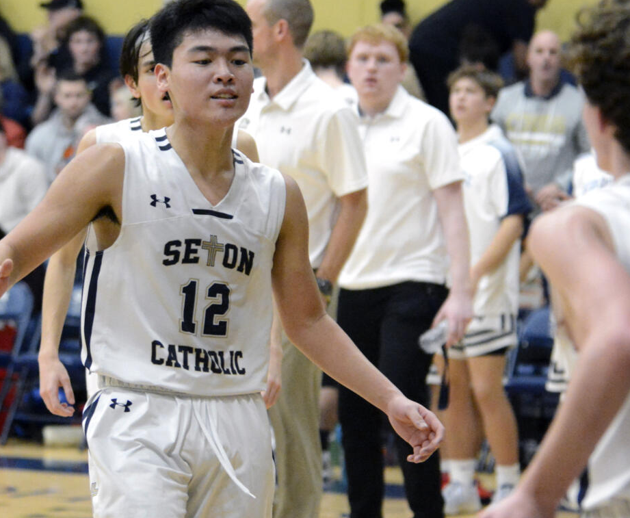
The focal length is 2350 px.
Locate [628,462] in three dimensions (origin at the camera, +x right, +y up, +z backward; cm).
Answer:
(50, -32, -371)

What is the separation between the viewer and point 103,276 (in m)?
5.76

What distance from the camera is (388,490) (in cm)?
1442

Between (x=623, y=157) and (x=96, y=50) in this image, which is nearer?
(x=623, y=157)

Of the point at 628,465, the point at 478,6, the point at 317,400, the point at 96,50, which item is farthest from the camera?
the point at 96,50

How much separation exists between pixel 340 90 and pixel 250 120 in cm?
321

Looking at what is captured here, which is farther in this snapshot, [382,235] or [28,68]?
[28,68]

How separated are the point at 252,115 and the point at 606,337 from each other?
6.75 m

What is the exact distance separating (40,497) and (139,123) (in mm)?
5436

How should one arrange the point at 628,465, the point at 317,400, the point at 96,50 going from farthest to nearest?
the point at 96,50 > the point at 317,400 > the point at 628,465

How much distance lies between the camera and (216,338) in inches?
228

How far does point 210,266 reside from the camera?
577cm

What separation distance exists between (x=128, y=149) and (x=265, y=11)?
3990mm

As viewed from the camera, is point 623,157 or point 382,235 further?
point 382,235

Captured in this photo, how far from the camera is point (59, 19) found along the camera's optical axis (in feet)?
74.9

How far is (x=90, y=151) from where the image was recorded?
5.74 meters

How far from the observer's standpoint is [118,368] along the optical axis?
18.6ft

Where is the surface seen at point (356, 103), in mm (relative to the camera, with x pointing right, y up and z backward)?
(211, 785, -11870)

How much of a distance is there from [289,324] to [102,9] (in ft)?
59.3

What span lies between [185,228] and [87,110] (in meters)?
14.8

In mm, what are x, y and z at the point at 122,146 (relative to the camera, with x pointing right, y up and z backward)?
(-480, 281, -5841)

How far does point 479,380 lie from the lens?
13.0 meters

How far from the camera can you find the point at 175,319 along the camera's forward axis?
571cm
